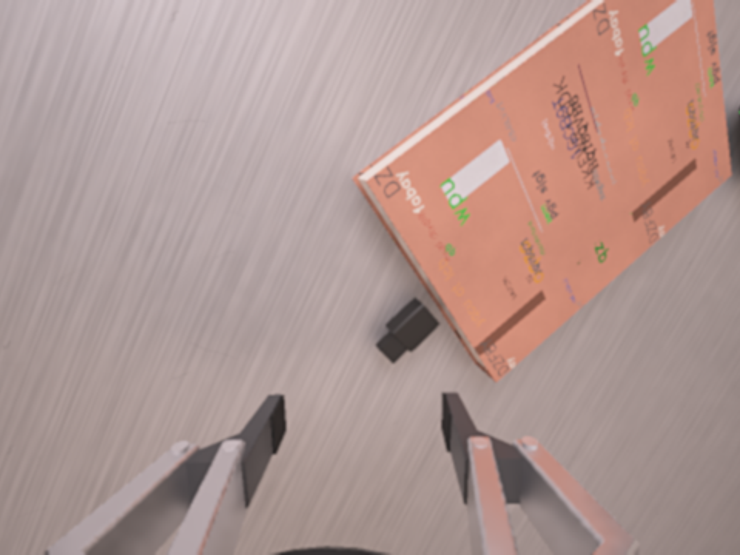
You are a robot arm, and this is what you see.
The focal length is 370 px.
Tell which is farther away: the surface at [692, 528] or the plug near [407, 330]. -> My answer is the surface at [692, 528].
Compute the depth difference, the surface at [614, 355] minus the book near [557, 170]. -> 9.5 centimeters farther.
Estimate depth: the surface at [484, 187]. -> Around 16.9 centimeters.
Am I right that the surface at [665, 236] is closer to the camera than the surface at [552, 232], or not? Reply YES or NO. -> NO
